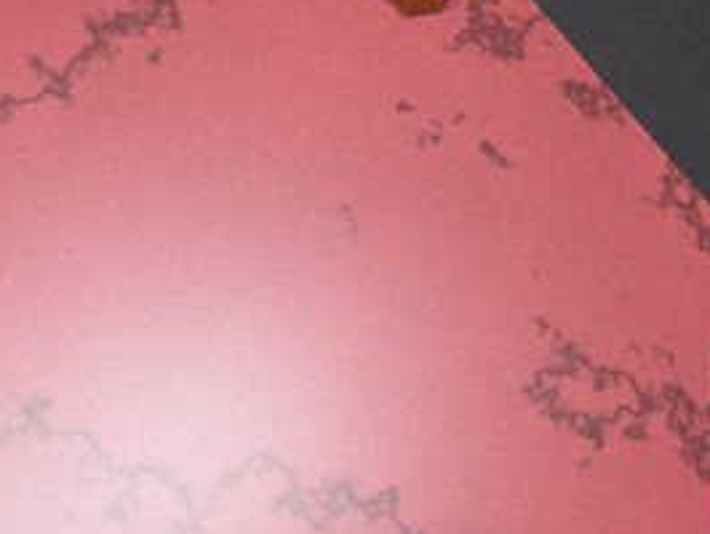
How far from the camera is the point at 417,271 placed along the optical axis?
0.518 ft

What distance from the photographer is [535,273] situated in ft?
0.534

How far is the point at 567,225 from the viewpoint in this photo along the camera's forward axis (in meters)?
0.167

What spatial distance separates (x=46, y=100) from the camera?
0.502 feet

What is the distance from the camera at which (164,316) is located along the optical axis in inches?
5.76

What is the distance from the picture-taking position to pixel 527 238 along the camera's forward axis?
164 millimetres

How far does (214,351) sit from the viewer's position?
0.146 meters

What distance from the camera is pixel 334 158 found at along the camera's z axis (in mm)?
161

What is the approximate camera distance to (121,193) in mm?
151
